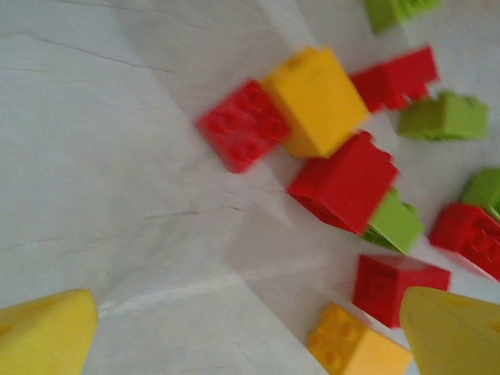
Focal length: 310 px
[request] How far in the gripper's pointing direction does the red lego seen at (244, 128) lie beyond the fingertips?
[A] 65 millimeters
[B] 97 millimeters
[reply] [A]
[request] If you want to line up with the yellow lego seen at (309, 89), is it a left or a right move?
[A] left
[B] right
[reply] [B]
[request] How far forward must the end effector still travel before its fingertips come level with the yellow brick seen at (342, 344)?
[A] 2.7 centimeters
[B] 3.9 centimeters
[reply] [B]
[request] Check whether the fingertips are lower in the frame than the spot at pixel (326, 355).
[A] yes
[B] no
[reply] [B]
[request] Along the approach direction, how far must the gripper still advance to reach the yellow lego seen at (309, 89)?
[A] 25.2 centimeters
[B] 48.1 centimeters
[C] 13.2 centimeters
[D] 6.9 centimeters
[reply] [D]
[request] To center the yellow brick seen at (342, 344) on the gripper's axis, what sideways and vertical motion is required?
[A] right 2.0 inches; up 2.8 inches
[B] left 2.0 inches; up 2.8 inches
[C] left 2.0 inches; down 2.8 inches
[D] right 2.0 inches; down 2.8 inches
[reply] [D]
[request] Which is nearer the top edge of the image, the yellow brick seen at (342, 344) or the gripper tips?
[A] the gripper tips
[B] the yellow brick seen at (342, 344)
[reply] [A]
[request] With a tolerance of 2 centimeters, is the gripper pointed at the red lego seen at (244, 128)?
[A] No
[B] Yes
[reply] [A]
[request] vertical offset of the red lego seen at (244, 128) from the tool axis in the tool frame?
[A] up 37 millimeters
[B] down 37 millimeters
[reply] [A]
